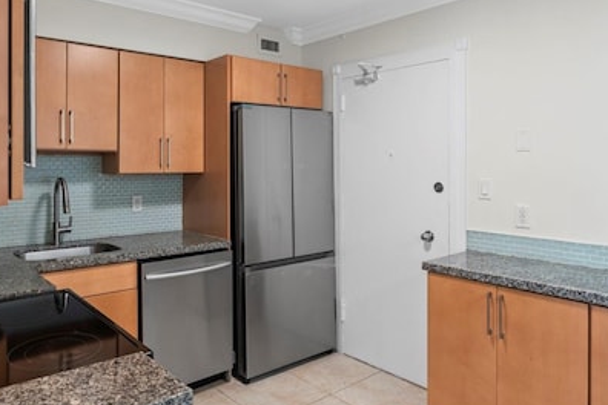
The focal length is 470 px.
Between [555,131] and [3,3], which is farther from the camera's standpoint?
[555,131]

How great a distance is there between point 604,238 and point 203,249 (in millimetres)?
2077

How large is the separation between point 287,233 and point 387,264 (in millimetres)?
700

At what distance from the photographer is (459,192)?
292 centimetres

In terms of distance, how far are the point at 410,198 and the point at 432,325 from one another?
89 cm

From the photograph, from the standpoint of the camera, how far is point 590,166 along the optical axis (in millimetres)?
2456

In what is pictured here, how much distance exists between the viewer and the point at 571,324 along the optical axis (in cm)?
209

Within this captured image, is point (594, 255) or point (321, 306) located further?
point (321, 306)

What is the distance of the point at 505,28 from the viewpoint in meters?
2.69

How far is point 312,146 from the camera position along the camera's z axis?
11.2ft

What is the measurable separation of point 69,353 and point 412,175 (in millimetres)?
2377

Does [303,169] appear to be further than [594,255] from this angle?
Yes

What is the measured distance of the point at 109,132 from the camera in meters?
2.71

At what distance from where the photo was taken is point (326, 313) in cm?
358

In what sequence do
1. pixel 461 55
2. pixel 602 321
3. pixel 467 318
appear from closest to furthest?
pixel 602 321
pixel 467 318
pixel 461 55

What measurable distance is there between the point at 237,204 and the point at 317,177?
0.71 metres

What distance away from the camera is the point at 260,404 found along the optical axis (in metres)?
2.87

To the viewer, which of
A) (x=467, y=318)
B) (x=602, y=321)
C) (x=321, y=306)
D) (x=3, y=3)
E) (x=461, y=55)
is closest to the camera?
(x=3, y=3)

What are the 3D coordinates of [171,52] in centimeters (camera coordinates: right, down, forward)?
(-92, -104, 309)

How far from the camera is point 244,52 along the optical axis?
3501 mm

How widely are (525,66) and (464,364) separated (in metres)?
1.57

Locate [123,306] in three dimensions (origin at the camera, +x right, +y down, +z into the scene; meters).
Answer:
(-1.00, 0.57, 2.54)

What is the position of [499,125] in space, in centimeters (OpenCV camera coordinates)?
(107, -44, 274)
